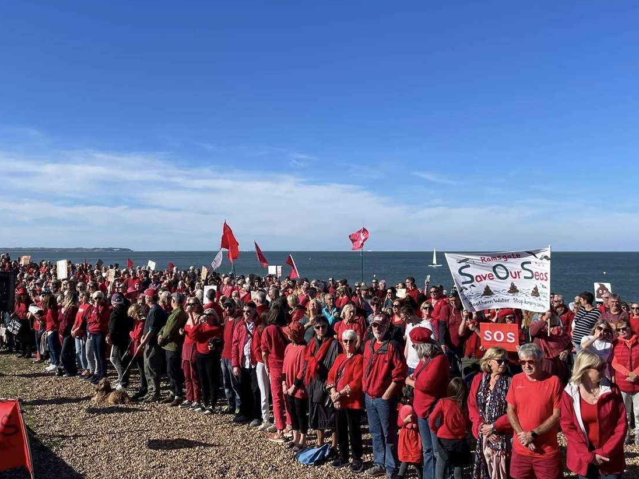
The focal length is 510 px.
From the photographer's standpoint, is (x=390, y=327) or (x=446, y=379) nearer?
(x=446, y=379)

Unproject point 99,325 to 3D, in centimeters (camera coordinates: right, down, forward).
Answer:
(-476, 187, 1068)

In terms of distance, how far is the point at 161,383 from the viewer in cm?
1117

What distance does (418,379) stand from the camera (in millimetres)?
5692

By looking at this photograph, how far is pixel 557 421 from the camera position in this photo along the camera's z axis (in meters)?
4.77

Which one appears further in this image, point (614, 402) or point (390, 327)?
point (390, 327)

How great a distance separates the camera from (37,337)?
13.1 metres

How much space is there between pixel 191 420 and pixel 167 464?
1911 millimetres

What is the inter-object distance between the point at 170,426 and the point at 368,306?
6037 mm

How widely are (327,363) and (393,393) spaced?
111 cm

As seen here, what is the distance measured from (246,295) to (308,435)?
247 inches

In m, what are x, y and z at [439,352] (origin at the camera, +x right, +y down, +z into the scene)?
(1.35, 1.29, 5.79)

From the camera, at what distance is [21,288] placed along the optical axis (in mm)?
13684

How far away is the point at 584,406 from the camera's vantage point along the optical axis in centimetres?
461

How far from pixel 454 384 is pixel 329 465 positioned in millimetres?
2315

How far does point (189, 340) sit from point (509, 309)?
5726 mm

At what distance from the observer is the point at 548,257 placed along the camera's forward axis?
7259 mm

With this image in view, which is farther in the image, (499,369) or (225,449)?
(225,449)

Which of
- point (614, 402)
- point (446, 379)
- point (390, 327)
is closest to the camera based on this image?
point (614, 402)

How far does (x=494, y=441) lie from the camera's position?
17.4 feet

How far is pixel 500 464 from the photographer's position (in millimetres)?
5308

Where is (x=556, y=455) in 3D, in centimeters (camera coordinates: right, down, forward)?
(220, 202, 481)

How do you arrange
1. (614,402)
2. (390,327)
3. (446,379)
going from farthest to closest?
(390,327) → (446,379) → (614,402)
